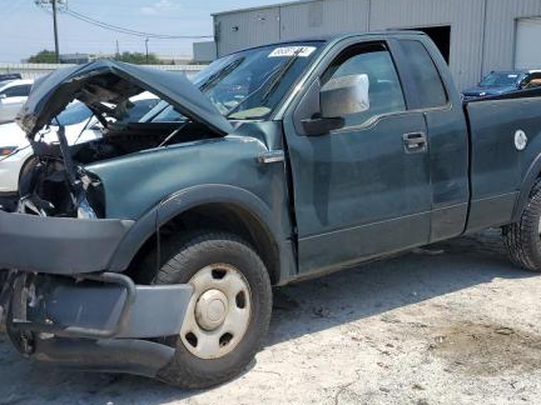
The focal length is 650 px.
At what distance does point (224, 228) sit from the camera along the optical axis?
3846 millimetres

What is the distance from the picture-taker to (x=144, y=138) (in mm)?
4316

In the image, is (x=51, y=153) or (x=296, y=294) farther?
(x=296, y=294)

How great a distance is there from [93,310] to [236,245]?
2.81ft

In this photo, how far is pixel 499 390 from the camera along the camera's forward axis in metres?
3.61

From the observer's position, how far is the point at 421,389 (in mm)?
3627

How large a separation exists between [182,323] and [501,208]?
298 cm

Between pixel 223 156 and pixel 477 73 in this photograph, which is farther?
pixel 477 73

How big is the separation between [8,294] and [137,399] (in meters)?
0.93

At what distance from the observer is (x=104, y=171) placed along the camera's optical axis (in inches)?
128

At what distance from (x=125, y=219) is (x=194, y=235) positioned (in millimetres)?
432

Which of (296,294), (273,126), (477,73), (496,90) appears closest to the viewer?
(273,126)

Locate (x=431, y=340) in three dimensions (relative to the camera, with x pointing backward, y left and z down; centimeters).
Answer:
(-429, -107, 92)

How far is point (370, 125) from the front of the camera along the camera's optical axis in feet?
14.1

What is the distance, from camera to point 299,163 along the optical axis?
155 inches

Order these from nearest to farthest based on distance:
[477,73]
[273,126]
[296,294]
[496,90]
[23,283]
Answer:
[23,283]
[273,126]
[296,294]
[496,90]
[477,73]

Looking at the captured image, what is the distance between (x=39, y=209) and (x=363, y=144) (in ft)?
6.66

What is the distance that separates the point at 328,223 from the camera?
13.4ft

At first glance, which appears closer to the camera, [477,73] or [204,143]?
[204,143]

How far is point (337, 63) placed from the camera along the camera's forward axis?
4.34m

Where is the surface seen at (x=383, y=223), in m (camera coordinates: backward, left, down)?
(-4.35, -0.76, 0.14)

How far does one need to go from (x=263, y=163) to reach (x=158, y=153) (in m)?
0.63

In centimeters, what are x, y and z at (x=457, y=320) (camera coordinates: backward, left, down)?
(-464, -135, 85)
